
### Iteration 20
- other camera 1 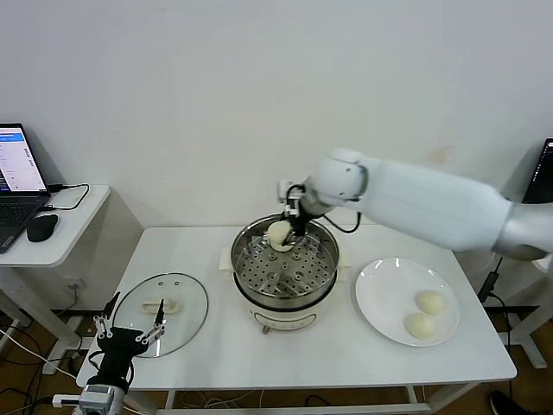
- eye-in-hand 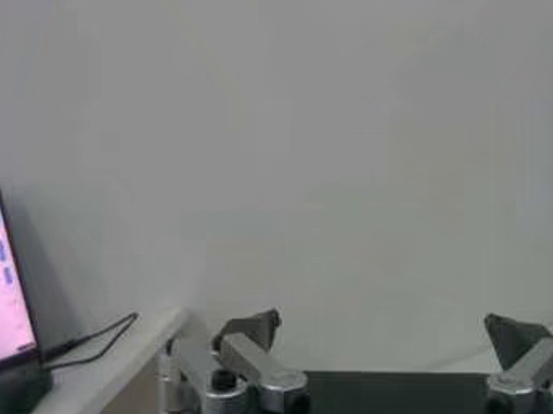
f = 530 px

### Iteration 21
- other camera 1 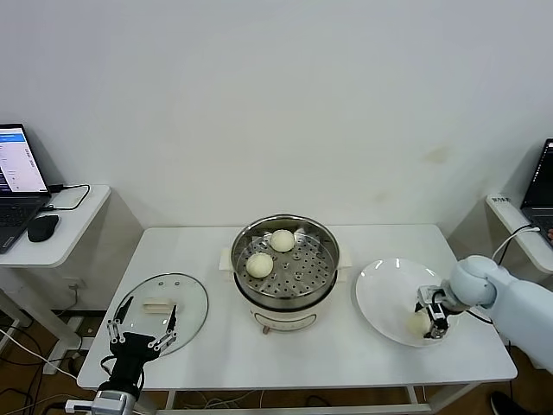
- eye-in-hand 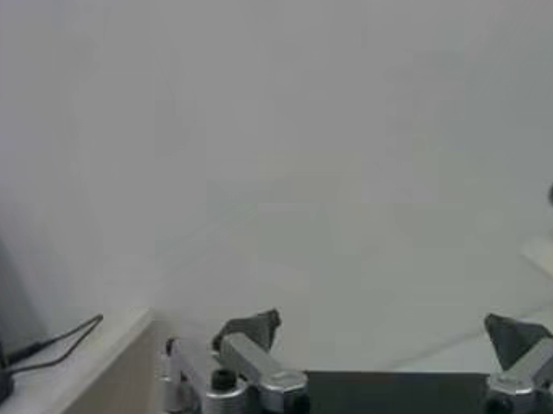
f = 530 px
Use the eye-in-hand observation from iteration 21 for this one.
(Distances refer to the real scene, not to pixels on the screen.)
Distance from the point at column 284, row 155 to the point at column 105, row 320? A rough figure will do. 0.33 m

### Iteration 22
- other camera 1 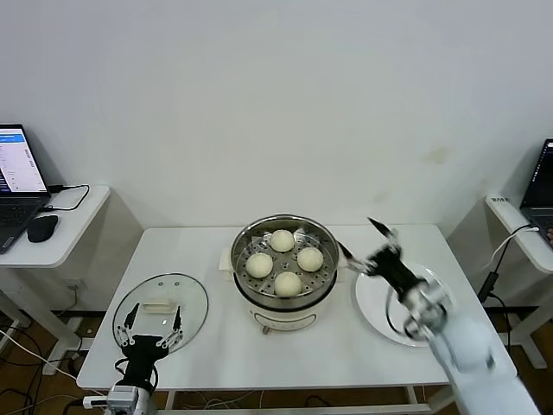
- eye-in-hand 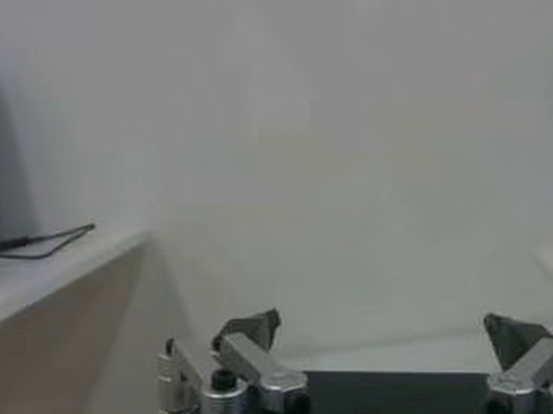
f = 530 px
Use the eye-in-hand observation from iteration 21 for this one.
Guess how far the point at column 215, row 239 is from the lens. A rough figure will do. 0.74 m
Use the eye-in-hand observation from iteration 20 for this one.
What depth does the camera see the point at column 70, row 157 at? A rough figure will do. 0.77 m
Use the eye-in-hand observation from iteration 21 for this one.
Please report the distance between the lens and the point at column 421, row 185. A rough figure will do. 0.69 m
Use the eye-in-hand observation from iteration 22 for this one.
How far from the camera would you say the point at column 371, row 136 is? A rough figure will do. 0.67 m
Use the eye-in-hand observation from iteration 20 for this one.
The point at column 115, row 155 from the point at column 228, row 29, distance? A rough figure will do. 0.23 m
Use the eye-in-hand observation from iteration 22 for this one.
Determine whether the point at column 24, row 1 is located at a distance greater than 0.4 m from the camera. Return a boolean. true
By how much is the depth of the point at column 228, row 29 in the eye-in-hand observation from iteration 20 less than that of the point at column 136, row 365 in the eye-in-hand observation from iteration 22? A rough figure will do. 0.11 m
